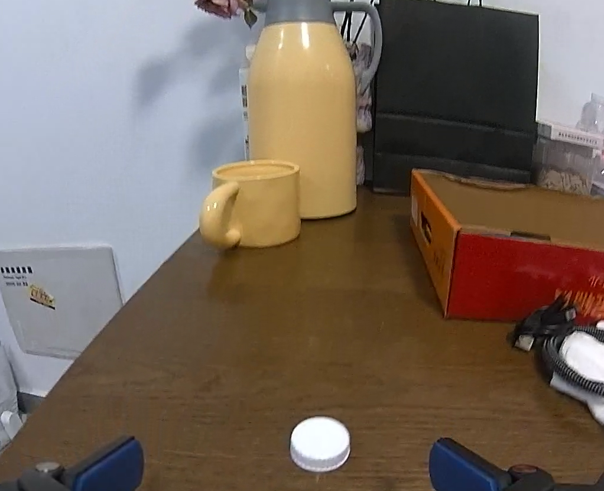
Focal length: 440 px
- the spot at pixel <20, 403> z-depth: 117.1 cm
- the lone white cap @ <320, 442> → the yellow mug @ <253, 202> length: 29.4 cm
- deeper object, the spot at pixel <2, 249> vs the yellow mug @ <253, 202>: the spot at pixel <2, 249>
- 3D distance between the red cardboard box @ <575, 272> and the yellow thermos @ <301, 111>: 34.7 cm
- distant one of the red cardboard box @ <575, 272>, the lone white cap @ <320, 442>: the red cardboard box
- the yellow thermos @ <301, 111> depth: 50.9 cm
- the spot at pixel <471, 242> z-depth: 29.9 cm
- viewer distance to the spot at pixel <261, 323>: 32.4 cm
